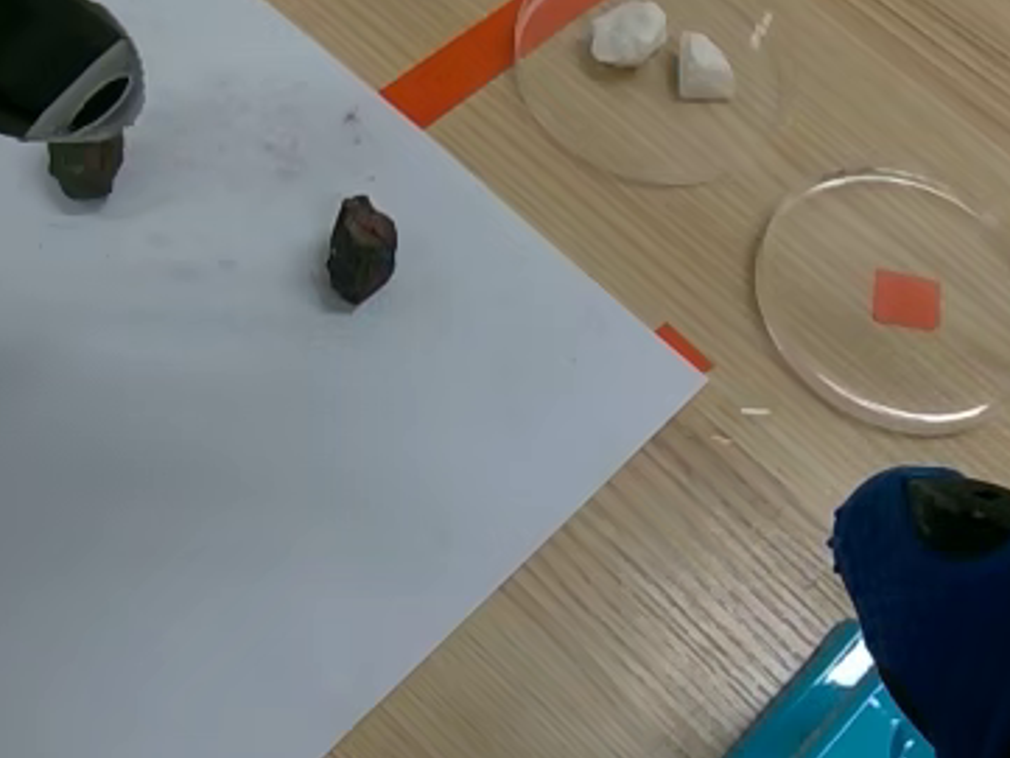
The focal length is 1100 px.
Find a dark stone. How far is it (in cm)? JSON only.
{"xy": [365, 239], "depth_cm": 30.1}
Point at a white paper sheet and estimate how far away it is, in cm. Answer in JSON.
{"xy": [242, 496], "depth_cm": 29.0}
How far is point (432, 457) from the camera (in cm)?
30.1
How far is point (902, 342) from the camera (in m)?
0.334
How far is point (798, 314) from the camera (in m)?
0.334
